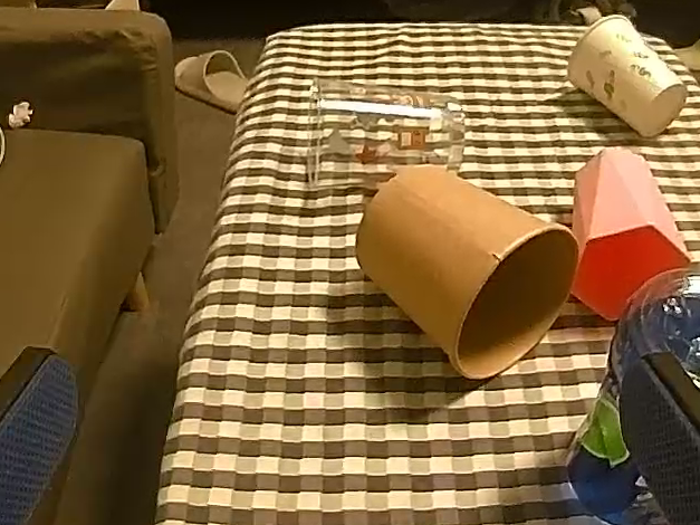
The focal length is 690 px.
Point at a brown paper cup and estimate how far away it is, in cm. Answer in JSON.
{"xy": [480, 274], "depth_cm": 29.4}
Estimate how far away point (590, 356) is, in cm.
34.5
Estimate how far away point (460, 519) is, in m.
0.275
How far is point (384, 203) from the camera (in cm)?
35.3
